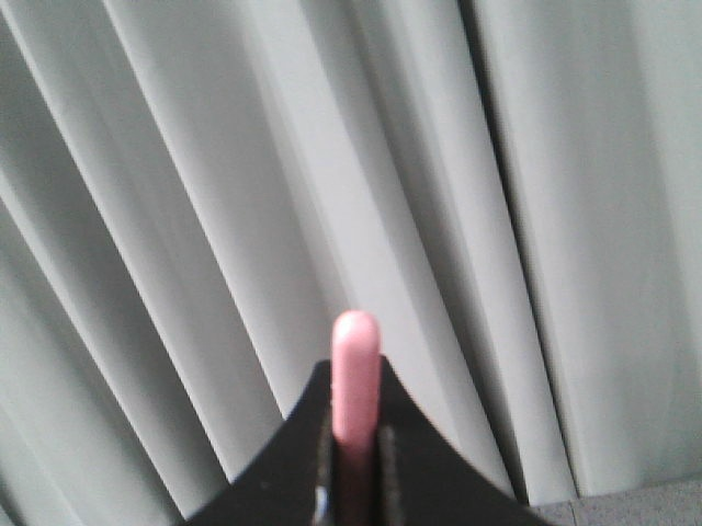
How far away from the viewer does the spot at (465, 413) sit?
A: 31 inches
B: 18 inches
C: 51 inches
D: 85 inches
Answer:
B
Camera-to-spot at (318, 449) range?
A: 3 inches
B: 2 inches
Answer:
A
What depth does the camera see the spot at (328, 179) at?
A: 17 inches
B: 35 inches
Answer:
A
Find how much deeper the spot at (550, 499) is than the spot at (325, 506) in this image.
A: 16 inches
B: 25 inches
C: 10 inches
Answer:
A
